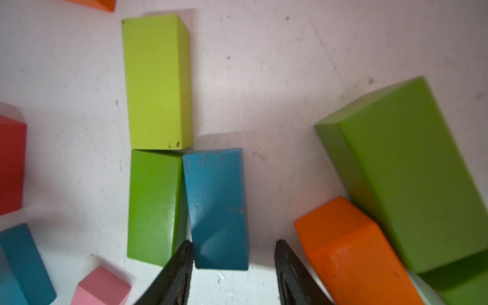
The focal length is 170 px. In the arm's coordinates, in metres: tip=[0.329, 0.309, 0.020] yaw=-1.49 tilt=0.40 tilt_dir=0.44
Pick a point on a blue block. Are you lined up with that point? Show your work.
Blue block: pixel (216, 208)
Spot straight below the gripper: (236, 249)
Gap right in the picture ≈ -0.009 m
Gap up in the picture ≈ 0.024 m
Picture right, in the arm's axes = (cos(yaw), sin(yaw)) = (cos(-1.49), sin(-1.49)) = (0.081, -0.997)
Picture up, in the arm's axes = (-sin(yaw), cos(yaw)) = (0.997, 0.081)
Move = gap right · picture right + gap up · picture up = -0.009 · (0.081, -0.997) + 0.024 · (0.997, 0.081) = (0.023, 0.011) m
New position = tip + move = (0.329, 0.309) + (0.023, 0.011) = (0.352, 0.320) m
Length of the move = √(0.023² + 0.011²) = 0.025 m
Lined up (within 0.02 m)? 0.025 ≥ 0.02, so no
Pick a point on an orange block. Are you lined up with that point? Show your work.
Orange block: pixel (351, 251)
Spot straight below the gripper: (236, 249)
Gap right in the picture ≈ 0.048 m
Gap up in the picture ≈ 0.018 m
Picture right, in the arm's axes = (cos(yaw), sin(yaw)) = (cos(-1.49), sin(-1.49)) = (0.081, -0.997)
Picture up, in the arm's axes = (-sin(yaw), cos(yaw)) = (0.997, 0.081)
Move = gap right · picture right + gap up · picture up = 0.048 · (0.081, -0.997) + 0.018 · (0.997, 0.081) = (0.022, -0.046) m
New position = tip + move = (0.329, 0.309) + (0.022, -0.046) = (0.351, 0.263) m
Length of the move = √(0.022² + (-0.046)²) = 0.051 m
Lined up (within 0.02 m)? 0.051 ≥ 0.02, so no
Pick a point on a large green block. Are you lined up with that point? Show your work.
Large green block: pixel (412, 171)
Spot straight below the gripper: (236, 249)
Gap right in the picture ≈ 0.065 m
Gap up in the picture ≈ 0.048 m
Picture right, in the arm's axes = (cos(yaw), sin(yaw)) = (cos(-1.49), sin(-1.49)) = (0.081, -0.997)
Picture up, in the arm's axes = (-sin(yaw), cos(yaw)) = (0.997, 0.081)
Move = gap right · picture right + gap up · picture up = 0.065 · (0.081, -0.997) + 0.048 · (0.997, 0.081) = (0.053, -0.061) m
New position = tip + move = (0.329, 0.309) + (0.053, -0.061) = (0.382, 0.248) m
Length of the move = √(0.053² + (-0.061)²) = 0.081 m
Lined up (within 0.02 m)? 0.081 ≥ 0.02, so no
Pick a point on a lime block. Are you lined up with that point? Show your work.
Lime block: pixel (158, 82)
Spot straight below the gripper: (236, 249)
Gap right in the picture ≈ -0.037 m
Gap up in the picture ≈ 0.083 m
Picture right, in the arm's axes = (cos(yaw), sin(yaw)) = (cos(-1.49), sin(-1.49)) = (0.081, -0.997)
Picture up, in the arm's axes = (-sin(yaw), cos(yaw)) = (0.997, 0.081)
Move = gap right · picture right + gap up · picture up = -0.037 · (0.081, -0.997) + 0.083 · (0.997, 0.081) = (0.080, 0.044) m
New position = tip + move = (0.329, 0.309) + (0.080, 0.044) = (0.409, 0.353) m
Length of the move = √(0.080² + 0.044²) = 0.091 m
Lined up (within 0.02 m)? 0.091 ≥ 0.02, so no
